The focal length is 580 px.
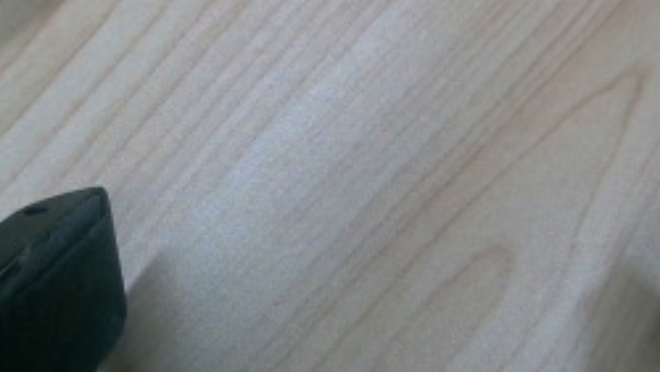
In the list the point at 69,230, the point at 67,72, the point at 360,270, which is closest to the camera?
the point at 69,230

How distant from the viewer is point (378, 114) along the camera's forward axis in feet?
0.36

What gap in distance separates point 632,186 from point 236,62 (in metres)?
0.08

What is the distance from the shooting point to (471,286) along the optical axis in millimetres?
96

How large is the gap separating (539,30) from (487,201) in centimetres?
4.2

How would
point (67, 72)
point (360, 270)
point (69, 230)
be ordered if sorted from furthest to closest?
point (67, 72) > point (360, 270) > point (69, 230)

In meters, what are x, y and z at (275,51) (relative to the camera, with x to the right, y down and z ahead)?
(-0.011, -0.027, 0.119)

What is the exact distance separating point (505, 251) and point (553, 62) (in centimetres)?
4.3

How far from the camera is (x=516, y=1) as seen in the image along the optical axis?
122mm

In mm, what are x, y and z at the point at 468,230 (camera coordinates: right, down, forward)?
(25, 8, 100)

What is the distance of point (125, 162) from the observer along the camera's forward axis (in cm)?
10.9

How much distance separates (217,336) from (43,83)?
0.06 metres

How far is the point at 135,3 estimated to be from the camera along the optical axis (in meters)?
0.13

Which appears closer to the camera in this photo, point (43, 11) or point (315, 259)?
point (315, 259)

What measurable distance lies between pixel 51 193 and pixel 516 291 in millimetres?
85

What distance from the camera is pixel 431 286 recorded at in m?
0.10

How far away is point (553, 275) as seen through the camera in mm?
96

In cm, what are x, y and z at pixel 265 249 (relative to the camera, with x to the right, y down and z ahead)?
(-1.1, 1.1, 10.0)

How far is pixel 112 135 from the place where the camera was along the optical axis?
112 mm

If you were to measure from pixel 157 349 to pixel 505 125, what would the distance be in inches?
2.93

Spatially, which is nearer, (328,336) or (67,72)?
(328,336)

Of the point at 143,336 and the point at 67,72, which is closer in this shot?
the point at 143,336

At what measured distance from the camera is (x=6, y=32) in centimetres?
12.3
